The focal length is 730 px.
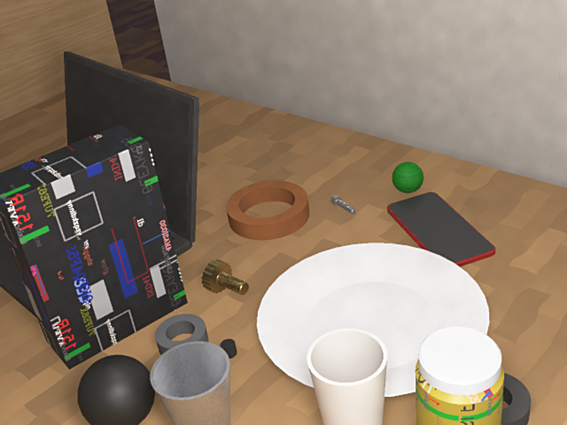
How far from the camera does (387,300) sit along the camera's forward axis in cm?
82.0

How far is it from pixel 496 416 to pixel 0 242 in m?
0.708

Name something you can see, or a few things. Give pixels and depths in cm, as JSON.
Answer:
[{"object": "bolt", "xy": [343, 204], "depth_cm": 98.4}, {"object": "ball", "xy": [407, 177], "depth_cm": 97.8}, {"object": "phone", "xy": [440, 228], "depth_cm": 91.4}]

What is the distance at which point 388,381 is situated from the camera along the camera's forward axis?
0.709 metres

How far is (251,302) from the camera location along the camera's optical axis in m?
0.851

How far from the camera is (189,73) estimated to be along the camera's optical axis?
5.358ft

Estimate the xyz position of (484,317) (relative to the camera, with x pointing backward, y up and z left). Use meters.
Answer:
(-0.755, -0.108, -0.206)

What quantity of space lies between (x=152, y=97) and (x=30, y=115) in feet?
1.783

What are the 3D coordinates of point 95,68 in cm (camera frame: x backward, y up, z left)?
(-102.1, 20.0, 26.2)

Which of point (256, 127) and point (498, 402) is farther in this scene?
point (256, 127)

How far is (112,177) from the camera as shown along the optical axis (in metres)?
0.735

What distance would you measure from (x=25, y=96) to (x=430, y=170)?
80.1cm

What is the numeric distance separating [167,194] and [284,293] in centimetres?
23.0

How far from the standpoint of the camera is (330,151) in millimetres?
1130

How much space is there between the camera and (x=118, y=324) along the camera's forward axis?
809mm

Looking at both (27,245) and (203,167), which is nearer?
(27,245)

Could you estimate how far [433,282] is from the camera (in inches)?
32.51

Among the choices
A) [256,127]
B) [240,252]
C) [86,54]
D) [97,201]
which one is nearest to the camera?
[97,201]
